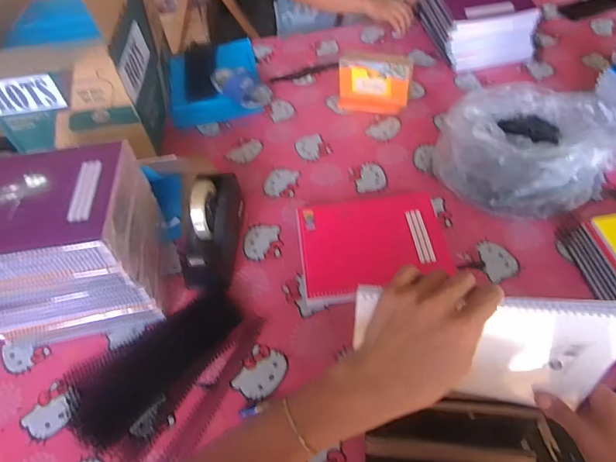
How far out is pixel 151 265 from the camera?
0.748 meters

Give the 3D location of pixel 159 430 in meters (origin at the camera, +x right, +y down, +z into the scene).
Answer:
(-0.218, 0.293, 0.656)

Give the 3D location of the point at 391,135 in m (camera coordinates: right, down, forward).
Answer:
(0.190, -0.217, 1.013)

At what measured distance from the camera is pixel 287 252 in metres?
0.840

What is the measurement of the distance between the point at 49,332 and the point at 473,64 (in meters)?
1.104

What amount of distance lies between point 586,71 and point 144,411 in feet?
4.017

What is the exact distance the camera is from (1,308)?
673 millimetres

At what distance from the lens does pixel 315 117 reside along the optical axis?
42.71 inches

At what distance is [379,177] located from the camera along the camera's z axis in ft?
3.067

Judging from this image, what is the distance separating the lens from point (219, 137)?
3.523 ft

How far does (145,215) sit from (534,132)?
71.7 centimetres

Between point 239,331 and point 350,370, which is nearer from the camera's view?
point 350,370

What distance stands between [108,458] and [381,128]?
32.41 inches

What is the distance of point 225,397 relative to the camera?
2.223 ft

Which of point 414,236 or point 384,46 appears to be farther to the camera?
point 384,46

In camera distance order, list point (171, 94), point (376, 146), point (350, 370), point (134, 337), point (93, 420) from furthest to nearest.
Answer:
point (171, 94)
point (376, 146)
point (134, 337)
point (93, 420)
point (350, 370)

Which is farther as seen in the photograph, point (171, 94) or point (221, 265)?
point (171, 94)

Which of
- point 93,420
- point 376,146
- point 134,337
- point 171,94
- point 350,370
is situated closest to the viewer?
point 350,370

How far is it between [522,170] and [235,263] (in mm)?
531

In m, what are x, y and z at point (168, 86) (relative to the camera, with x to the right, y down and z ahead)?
(-0.364, -0.377, 1.165)

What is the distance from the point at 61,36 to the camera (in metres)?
1.200

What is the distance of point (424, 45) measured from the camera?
1.226 meters

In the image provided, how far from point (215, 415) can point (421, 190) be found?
0.560 metres
